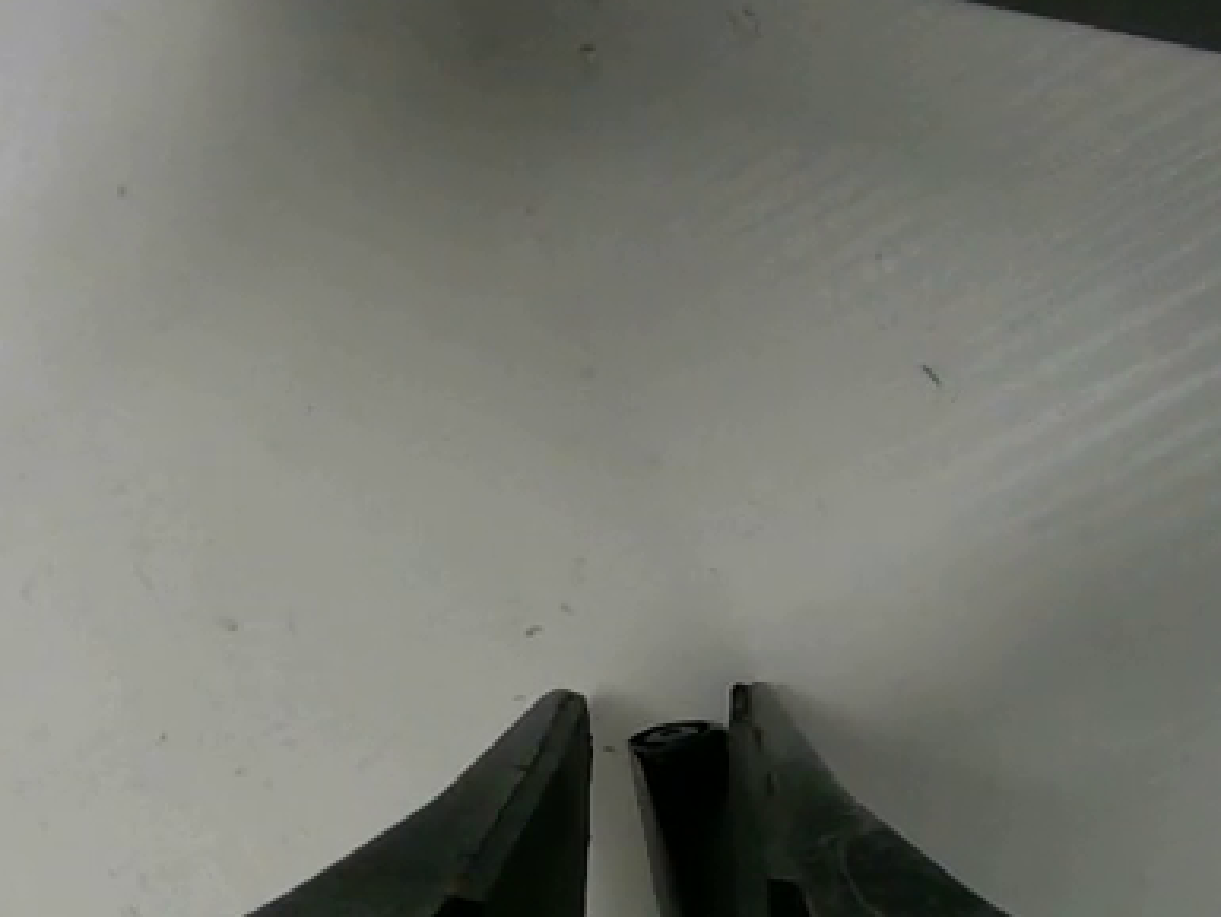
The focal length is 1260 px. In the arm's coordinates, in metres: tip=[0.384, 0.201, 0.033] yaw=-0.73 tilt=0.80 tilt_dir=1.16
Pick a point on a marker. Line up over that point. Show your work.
Marker: pixel (680, 842)
Going straight down, the gripper lands at: (676, 702)
Gap right in the picture ≈ 0.001 m
Gap up in the picture ≈ -0.016 m
Picture right, in the arm's axes = (cos(yaw), sin(yaw)) = (cos(-0.73), sin(-0.73)) = (0.745, -0.667)
Picture up, in the arm's axes = (-sin(yaw), cos(yaw)) = (0.667, 0.745)
Move = gap right × picture right + gap up × picture up = 0.001 × (0.745, -0.667) + (-0.016) × (0.667, 0.745) = (-0.010, -0.013) m
Target = tip + move = (0.384, 0.201) + (-0.010, -0.013) = (0.374, 0.188) m
Length of the move = √((-0.010)² + (-0.013)²) = 0.016 m
Lined up to begin with (within 0.02 m)? 0.016 < 0.02, so yes
